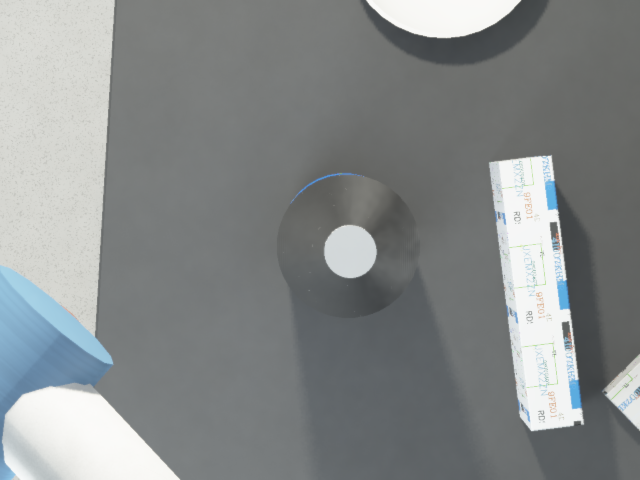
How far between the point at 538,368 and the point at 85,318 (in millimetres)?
1107

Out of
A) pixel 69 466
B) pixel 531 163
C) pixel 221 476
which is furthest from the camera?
pixel 221 476

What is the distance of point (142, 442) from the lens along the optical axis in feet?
3.404

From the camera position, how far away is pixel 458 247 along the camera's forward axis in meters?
1.503

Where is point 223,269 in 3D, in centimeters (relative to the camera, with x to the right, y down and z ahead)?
(-7.0, 2.1, 150.4)

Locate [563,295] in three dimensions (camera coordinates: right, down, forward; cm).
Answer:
(16.7, 3.8, 142.2)

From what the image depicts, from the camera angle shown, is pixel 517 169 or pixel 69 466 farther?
pixel 517 169

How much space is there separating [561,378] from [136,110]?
361mm

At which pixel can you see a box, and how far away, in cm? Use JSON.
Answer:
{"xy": [536, 292], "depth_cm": 142.2}

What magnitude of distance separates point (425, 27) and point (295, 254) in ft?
0.945

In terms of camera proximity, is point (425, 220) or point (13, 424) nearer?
point (13, 424)

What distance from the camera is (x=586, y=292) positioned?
150.5cm

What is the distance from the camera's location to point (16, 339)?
3.354 ft

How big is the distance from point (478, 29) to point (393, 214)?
26.0 centimetres

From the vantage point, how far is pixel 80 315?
244.5 cm

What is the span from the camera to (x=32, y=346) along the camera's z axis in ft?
3.354

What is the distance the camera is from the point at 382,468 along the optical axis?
4.952ft

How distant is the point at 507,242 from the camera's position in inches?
56.32
